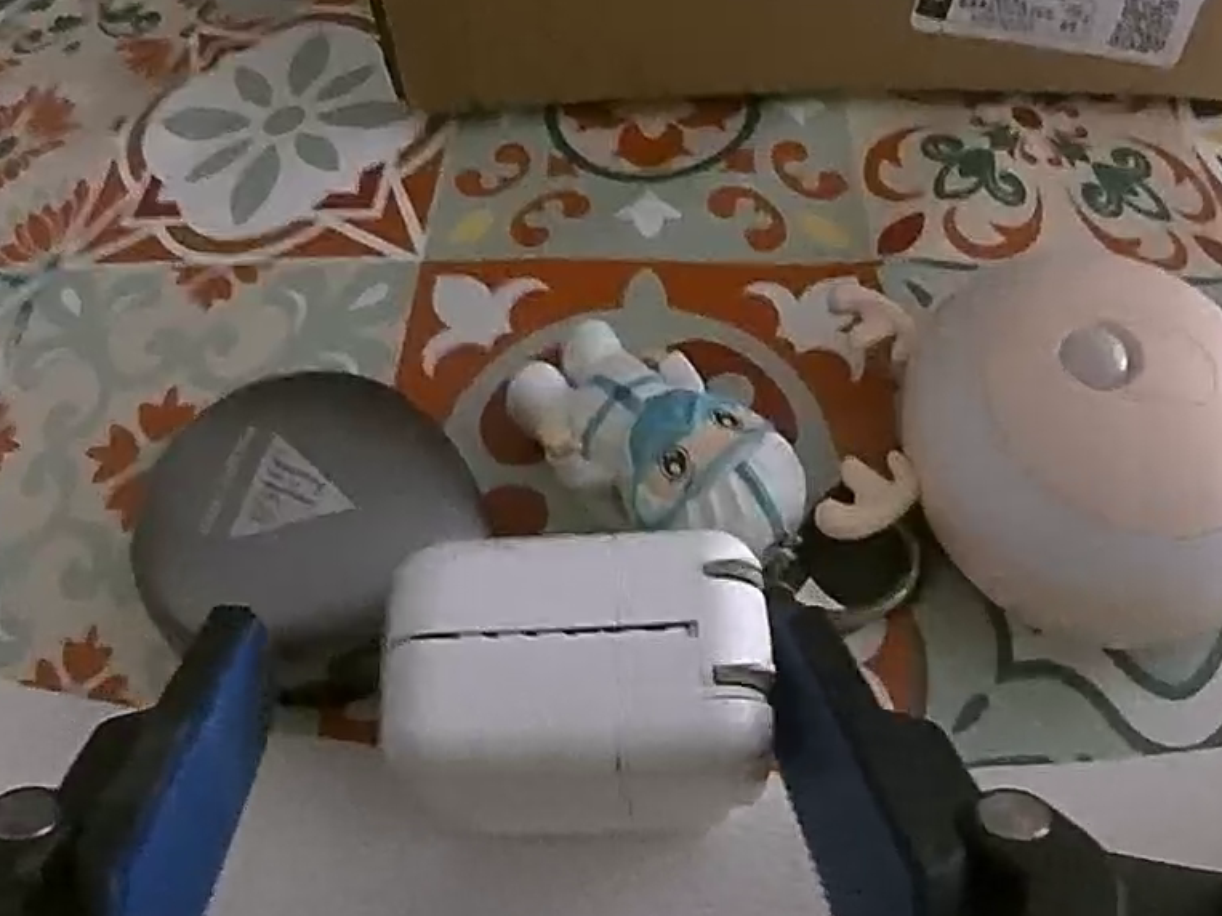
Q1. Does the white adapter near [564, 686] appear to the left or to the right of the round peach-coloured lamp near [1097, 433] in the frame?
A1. Left.

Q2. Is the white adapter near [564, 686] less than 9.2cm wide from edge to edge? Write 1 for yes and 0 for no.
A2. 1

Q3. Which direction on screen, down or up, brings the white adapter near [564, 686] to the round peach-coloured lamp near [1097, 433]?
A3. Up.

